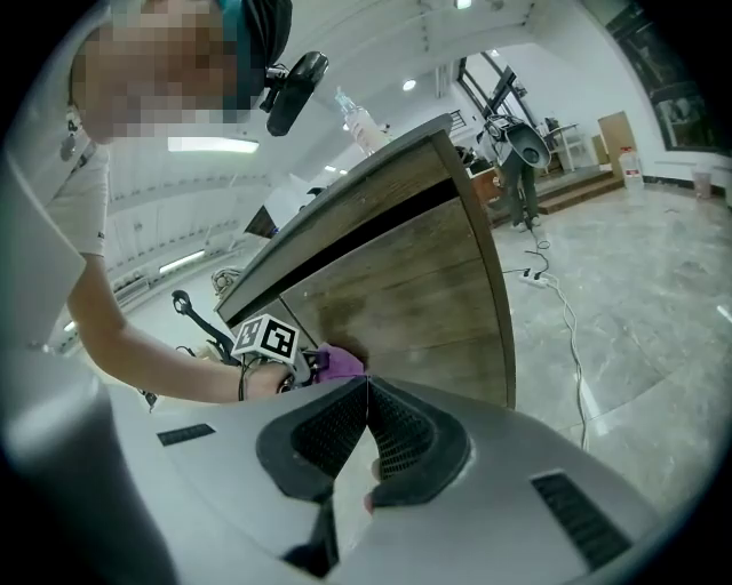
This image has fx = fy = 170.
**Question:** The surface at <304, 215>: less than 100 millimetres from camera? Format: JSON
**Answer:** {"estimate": false}

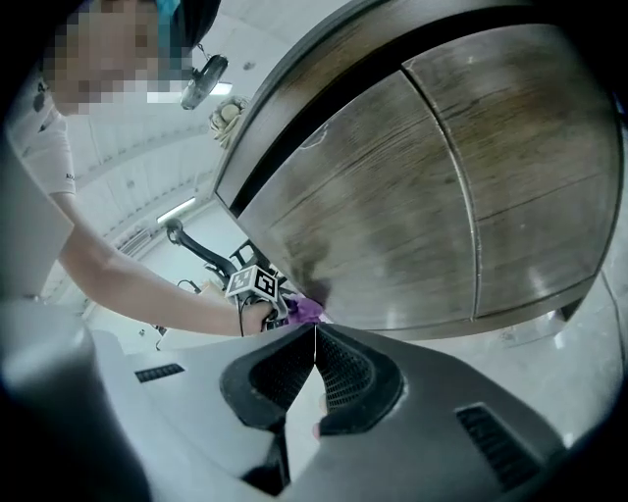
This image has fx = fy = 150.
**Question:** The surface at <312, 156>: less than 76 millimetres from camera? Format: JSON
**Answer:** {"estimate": false}

